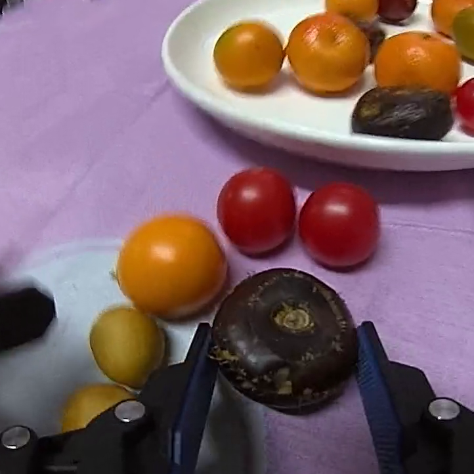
Question: Suppose the orange tomato near (171, 266) is rotated so it points at the dark brown fruit near (285, 331). Does it then point right or left in the camera's view?
Answer: right

Question: Rotate the picture so its right edge becomes the top. Is the dark brown fruit near (285, 331) now below or above the orange tomato near (171, 266)?
Answer: above

Question: If the orange tomato near (171, 266) were put where the orange fruit near (328, 53) is and the orange fruit near (328, 53) where the orange tomato near (171, 266) is, would the orange fruit near (328, 53) be moving toward the camera?
Answer: yes

